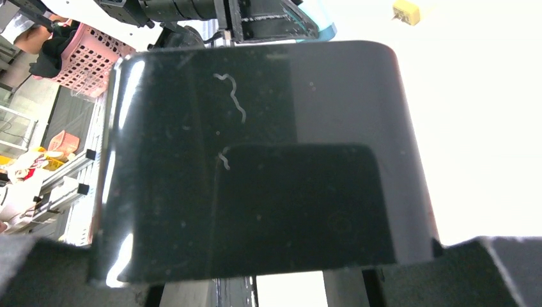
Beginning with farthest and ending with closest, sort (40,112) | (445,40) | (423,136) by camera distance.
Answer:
(40,112) → (445,40) → (423,136)

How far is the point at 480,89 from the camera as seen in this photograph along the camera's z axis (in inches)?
12.40

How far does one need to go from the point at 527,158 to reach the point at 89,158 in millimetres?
923

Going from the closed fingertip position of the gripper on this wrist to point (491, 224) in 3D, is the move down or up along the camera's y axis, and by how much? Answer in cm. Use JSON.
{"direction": "down", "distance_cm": 5.1}

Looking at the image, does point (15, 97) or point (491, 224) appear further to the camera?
point (15, 97)

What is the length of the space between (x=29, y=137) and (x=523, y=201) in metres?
5.10

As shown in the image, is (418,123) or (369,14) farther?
(369,14)

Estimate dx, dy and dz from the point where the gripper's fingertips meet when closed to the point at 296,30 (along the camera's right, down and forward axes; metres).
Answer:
(0.029, -0.145, 0.136)

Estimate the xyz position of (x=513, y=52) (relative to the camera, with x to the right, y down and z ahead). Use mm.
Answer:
(277, -116, 311)

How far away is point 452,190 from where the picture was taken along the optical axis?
0.29 m

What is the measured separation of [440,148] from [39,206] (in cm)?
105.9

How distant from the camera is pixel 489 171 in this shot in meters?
0.28

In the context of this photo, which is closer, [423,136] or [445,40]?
[423,136]

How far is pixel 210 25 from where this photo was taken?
553 millimetres

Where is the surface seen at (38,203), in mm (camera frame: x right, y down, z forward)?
(-721, 154, 855)

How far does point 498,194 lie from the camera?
0.895 feet

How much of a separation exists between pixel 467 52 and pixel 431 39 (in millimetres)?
51

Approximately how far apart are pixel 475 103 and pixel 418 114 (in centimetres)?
5.9

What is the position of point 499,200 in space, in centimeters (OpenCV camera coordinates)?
(22.7, 4.5, 27.0)

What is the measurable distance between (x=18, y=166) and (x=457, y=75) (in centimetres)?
373.2

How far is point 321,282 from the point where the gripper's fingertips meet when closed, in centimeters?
11.9

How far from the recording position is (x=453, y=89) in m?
0.33

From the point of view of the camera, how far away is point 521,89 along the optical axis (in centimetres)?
29.4

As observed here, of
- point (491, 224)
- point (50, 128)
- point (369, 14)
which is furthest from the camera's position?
point (50, 128)

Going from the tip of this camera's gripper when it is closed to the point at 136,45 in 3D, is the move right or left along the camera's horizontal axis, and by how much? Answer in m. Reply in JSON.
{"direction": "left", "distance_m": 0.228}

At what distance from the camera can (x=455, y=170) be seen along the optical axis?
0.984ft

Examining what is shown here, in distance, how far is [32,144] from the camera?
3.83 m
